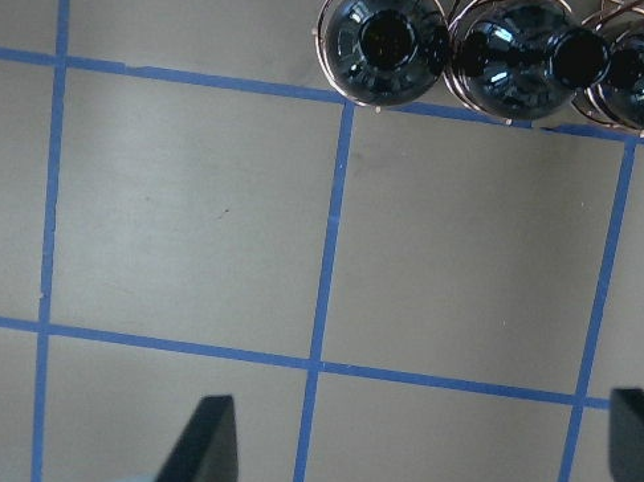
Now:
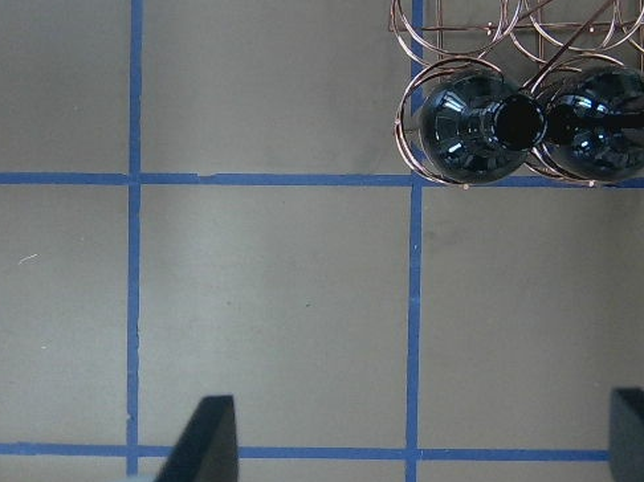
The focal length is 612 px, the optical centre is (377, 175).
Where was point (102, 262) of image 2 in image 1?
[23, 142]
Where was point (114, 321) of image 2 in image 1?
[32, 202]
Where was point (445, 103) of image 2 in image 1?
[352, 15]
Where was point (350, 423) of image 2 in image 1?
[257, 329]
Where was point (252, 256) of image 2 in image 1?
[174, 154]
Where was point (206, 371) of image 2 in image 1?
[120, 262]
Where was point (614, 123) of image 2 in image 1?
[521, 59]
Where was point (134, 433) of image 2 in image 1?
[46, 312]
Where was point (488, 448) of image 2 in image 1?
[389, 369]
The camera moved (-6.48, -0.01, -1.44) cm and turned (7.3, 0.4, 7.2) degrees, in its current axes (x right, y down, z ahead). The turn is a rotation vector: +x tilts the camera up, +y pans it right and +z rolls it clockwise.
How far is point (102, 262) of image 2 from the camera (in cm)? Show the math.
In image 1: (23, 142)
Lens distortion: small
With the camera's turn undone = (23, 142) rotated by (-7.3, -0.4, -7.2) degrees = (19, 265)
Shift in x = 19 - 102 = -83 px
Pixels from centre = 19 - 377 = -358 px
Depth = (focal length * move right - pixels from centre * move ahead) / shift = (612 * (-6.48) - (-358) * (-1.44)) / (-83) = (-3965.76 - 515.52) / (-83) = -4481.28 / (-83) = 54.0 cm
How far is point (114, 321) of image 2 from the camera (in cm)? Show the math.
In image 1: (32, 202)
Lens distortion: small
With the camera's turn undone = (32, 202) rotated by (-7.3, -0.4, -7.2) degrees = (31, 326)
Shift in x = 31 - 114 = -83 px
Pixels from centre = 31 - 377 = -346 px
Depth = (focal length * move right - pixels from centre * move ahead) / shift = (612 * (-6.48) - (-346) * (-1.44)) / (-83) = (-3965.76 - 498.24) / (-83) = -4464 / (-83) = 53.8 cm
